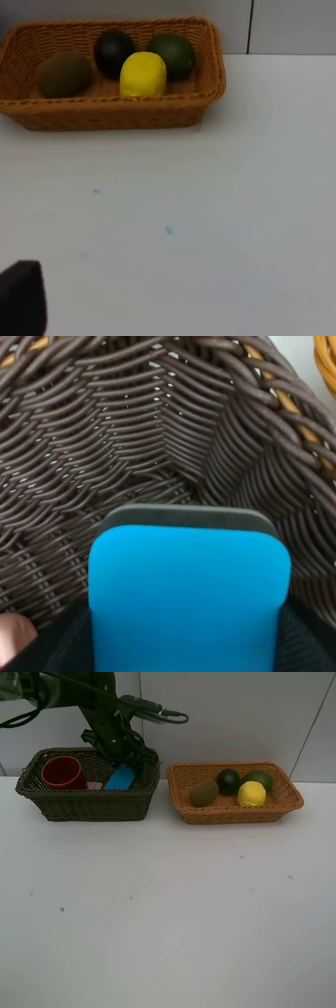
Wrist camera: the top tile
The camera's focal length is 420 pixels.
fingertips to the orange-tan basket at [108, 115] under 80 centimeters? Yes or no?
yes

